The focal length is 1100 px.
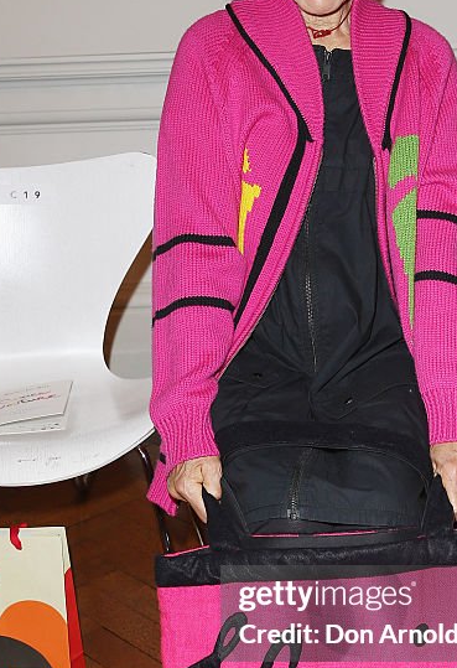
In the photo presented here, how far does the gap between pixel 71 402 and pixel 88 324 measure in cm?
25

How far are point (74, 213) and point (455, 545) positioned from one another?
122 centimetres

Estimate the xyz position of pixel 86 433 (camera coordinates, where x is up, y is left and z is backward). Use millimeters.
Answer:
(-171, 244, -1898)

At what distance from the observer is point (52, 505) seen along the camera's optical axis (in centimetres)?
266

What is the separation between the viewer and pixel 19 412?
197cm

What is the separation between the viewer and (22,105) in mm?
2862

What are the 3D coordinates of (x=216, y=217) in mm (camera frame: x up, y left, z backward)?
(174, 18, -1664)

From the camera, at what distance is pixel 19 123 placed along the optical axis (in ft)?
9.42

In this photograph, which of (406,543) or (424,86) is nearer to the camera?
(406,543)

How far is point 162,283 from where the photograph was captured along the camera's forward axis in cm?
167

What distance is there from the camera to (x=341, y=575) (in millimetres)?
1279

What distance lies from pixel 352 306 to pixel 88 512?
1207mm

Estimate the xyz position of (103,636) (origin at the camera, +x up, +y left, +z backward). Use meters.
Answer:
(-0.59, 0.25, -2.14)

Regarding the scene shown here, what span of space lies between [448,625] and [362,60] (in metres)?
0.88

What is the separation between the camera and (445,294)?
1612 mm

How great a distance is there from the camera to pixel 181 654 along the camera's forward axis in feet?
4.25

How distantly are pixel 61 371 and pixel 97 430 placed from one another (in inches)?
13.2

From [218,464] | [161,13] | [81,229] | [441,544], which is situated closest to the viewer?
[441,544]

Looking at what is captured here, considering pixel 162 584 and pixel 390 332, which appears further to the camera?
pixel 390 332

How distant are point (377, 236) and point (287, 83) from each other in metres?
0.27

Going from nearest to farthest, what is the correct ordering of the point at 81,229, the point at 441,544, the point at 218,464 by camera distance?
the point at 441,544, the point at 218,464, the point at 81,229

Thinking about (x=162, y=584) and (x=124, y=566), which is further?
(x=124, y=566)

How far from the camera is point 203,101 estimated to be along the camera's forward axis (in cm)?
170
